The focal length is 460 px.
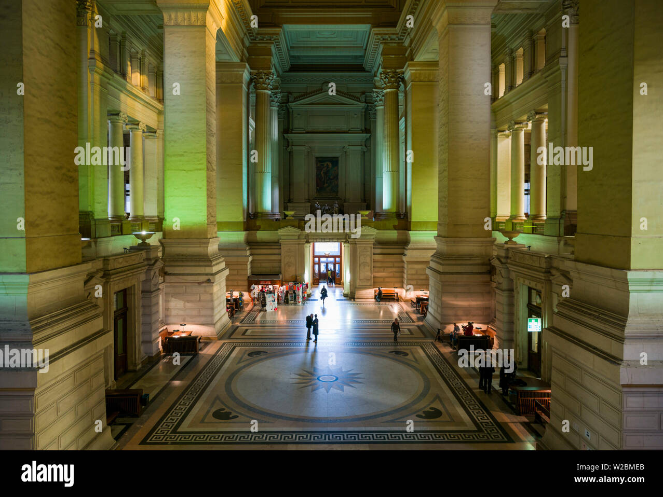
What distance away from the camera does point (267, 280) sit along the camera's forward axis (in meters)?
30.9

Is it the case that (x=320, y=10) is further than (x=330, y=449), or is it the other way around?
(x=320, y=10)

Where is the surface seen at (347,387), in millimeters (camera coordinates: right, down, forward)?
(486, 4319, 14327)

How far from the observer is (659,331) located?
7442 millimetres

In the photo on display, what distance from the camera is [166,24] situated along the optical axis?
20.0 meters

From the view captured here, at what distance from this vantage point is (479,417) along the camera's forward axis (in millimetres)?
12255

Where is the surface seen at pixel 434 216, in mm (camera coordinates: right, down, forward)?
(6903, -2180, 30902)

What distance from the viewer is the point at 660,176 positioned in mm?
7547

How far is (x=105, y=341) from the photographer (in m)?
9.96

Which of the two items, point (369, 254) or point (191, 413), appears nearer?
point (191, 413)

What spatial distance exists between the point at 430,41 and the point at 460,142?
9.23m

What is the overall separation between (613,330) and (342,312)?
765 inches

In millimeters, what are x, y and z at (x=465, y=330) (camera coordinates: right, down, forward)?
(5463, 3333, 18766)

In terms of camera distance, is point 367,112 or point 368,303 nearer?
point 368,303

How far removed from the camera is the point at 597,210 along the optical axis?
8.66 m

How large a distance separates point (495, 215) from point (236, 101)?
65.7 ft

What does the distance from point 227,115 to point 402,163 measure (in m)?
13.1

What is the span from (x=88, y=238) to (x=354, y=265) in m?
17.5

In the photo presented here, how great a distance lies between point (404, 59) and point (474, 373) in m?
24.8

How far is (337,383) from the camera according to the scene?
14.7 metres

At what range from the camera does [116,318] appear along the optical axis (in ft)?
51.9

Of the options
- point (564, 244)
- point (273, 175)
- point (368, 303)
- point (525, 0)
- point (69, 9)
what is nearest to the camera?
point (69, 9)

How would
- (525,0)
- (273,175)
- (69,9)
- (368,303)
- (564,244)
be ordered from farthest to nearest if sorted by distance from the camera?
(273,175)
(368,303)
(525,0)
(564,244)
(69,9)
